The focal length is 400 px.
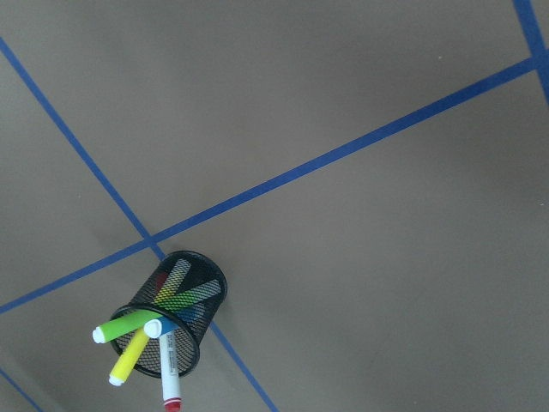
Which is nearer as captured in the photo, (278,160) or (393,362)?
(278,160)

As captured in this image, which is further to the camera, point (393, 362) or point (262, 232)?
point (393, 362)

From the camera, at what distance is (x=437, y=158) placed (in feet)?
1.072

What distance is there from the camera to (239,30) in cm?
31.3

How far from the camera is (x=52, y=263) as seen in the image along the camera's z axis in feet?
1.557

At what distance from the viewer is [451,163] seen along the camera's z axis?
1.070 feet

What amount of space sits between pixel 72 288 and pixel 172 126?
26.6cm

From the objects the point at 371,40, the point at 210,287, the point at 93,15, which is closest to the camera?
the point at 371,40

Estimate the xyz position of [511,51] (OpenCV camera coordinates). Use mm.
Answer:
(170, -109, 282)

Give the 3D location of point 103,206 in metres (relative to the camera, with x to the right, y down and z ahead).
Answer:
(-0.182, 0.002, 0.420)

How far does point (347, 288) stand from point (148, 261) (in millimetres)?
219

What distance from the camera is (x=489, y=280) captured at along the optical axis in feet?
1.204

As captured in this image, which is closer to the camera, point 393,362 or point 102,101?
point 102,101

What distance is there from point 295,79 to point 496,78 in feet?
0.492

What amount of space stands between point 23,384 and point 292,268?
19.69 inches

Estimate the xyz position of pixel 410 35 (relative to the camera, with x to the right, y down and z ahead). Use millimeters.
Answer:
(100, -124, 291)

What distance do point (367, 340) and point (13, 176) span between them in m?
0.423

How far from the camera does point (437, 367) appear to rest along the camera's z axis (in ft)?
1.396

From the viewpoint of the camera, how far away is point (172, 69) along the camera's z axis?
339mm

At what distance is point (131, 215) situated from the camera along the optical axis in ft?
1.370

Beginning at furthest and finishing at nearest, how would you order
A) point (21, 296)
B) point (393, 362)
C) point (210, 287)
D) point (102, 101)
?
1. point (21, 296)
2. point (393, 362)
3. point (210, 287)
4. point (102, 101)

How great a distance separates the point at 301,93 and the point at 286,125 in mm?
30

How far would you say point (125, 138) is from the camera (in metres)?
0.378
